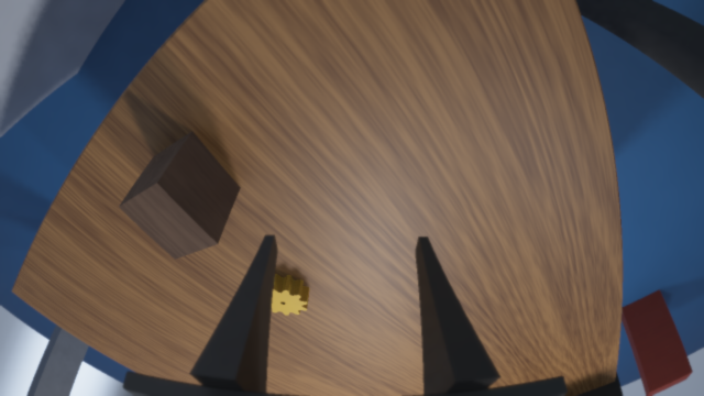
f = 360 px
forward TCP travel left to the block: 7.0 cm
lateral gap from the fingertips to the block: 10.7 cm to the left
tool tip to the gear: 23.1 cm
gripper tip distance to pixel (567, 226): 25.0 cm
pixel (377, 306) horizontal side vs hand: right
